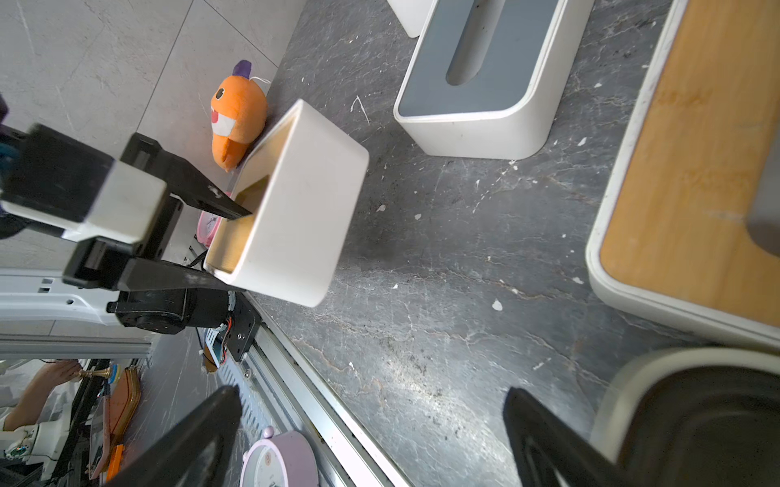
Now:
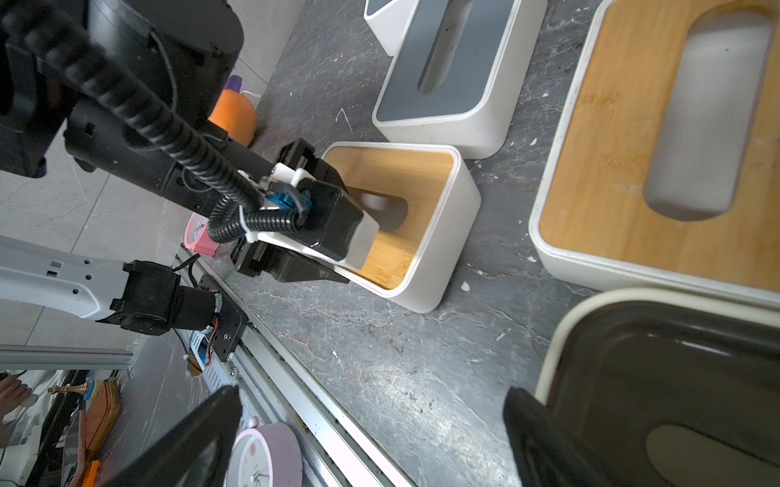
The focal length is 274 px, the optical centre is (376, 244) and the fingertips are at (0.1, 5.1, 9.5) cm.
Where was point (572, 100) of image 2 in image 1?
[646, 99]
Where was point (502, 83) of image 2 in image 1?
[550, 74]
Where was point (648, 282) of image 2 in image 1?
[750, 339]
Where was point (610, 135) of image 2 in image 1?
[698, 145]
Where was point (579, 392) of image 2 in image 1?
[655, 469]
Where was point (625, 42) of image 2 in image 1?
[721, 23]
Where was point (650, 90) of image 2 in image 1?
[757, 88]
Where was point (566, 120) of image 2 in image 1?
[638, 124]
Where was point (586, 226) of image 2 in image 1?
[664, 260]
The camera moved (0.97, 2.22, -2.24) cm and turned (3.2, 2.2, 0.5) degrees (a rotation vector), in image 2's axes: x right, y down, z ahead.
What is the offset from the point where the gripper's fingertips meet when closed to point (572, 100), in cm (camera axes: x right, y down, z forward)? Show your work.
In image 1: (646, 99)
Lens distortion: small
Corrected for the turn = (646, 99) rotated by (-3.2, -2.2, -0.5) degrees = (618, 121)
Shift in x = 618 - 572 = 46 px
Pixels from centre = 618 - 376 = 242 px
Depth = (focal length · move right - pixels from centre · move ahead) / shift = (274 · 0.97 - 242 · (-2.24)) / 46 = (265.78 - (-542.08)) / 46 = 807.86 / 46 = 17.6 cm
Right of the camera ≈ 12.7 cm
Down from the camera ≈ -8.7 cm
From the fingertips = (right, down, depth) - fingertips = (12.7, -8.7, 17.6) - (0.1, 5.1, 9.5) = (12.6, -13.8, 8.1) cm
Would closing now pinch that exact spot? no
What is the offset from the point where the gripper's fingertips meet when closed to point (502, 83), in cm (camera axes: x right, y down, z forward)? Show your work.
In image 1: (550, 74)
Lens distortion: small
Corrected for the turn = (550, 74) rotated by (-3.2, -2.2, -0.5) degrees = (529, 97)
Shift in x = 529 - 502 = 27 px
Pixels from centre = 529 - 376 = 153 px
Depth = (focal length · move right - pixels from centre · move ahead) / shift = (274 · 0.97 - 153 · (-2.24)) / 27 = (265.78 - (-342.72)) / 27 = 608.5 / 27 = 22.5 cm
Right of the camera ≈ 10.5 cm
Down from the camera ≈ -12.3 cm
From the fingertips = (right, down, depth) - fingertips = (10.5, -12.3, 22.5) - (0.1, 5.1, 9.5) = (10.4, -17.4, 13.0) cm
Would closing now pinch that exact spot? no
